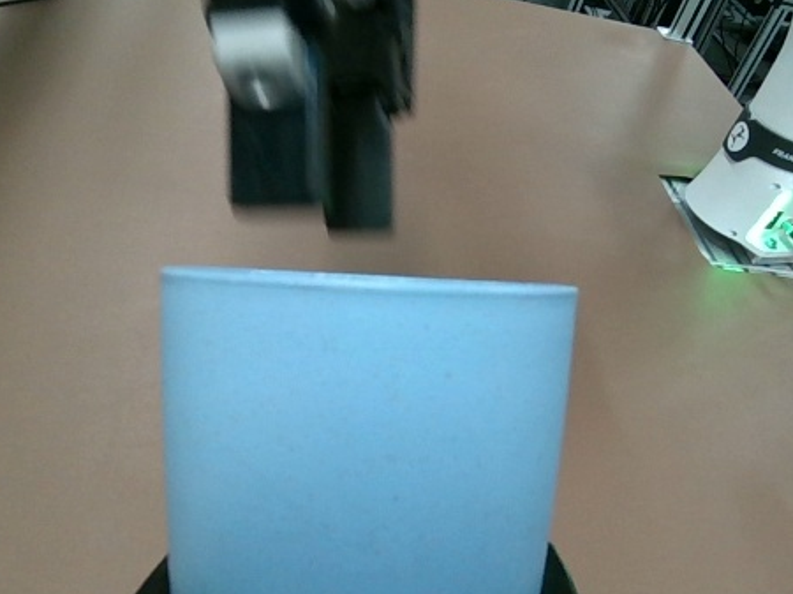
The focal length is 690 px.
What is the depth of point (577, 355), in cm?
69.2
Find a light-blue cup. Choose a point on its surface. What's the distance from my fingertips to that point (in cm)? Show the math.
Where the fingertips would meet: at (366, 567), depth ≈ 16.4 cm
Light-blue cup: at (365, 423), depth ≈ 11.8 cm
Forward = object depth - fingertip depth = 11.8 - 16.4 = -4.6 cm
Right of the fingertips ≈ 0.3 cm
Down from the fingertips ≈ -4.2 cm
Straight-line distance = √(forward² + right² + down²) = √((-4.6)² + 0.3² + (-4.2)²) = 6.2 cm
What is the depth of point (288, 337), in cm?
11.6
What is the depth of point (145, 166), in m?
0.757
